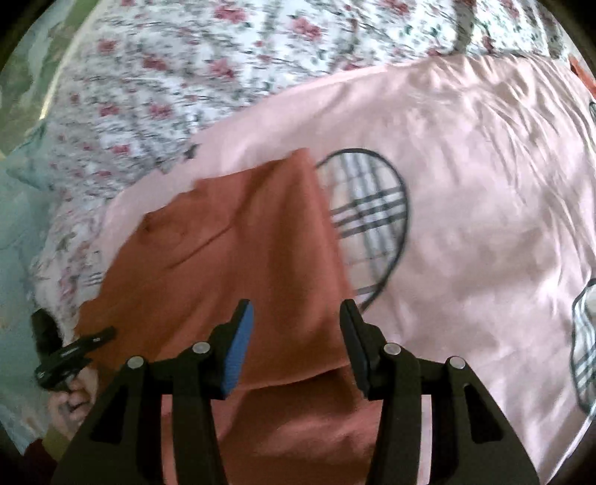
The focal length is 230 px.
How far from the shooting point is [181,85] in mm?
274

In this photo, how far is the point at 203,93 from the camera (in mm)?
298

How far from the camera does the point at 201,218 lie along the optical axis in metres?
0.282

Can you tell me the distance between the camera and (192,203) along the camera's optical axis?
293 mm

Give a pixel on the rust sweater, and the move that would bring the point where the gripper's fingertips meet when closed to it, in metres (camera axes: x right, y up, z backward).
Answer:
[242, 243], offset (-0.059, 0.039, -0.118)

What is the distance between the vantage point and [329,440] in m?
0.117

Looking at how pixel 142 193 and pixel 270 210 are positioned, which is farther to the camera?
pixel 142 193

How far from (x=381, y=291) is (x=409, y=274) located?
0.085ft

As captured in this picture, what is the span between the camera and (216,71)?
0.868ft

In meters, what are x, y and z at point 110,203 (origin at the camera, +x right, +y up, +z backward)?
(-0.503, 0.113, -0.463)

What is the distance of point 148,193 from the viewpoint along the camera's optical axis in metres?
0.382

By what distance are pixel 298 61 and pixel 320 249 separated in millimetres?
290

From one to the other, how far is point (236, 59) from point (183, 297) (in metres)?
0.345

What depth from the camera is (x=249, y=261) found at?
23.2 cm

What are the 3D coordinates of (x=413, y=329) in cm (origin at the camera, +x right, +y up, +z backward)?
(8.4, -6.0, -14.0)

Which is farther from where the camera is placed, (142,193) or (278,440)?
(142,193)

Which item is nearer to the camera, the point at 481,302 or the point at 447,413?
the point at 447,413

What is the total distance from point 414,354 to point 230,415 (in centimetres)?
17.0
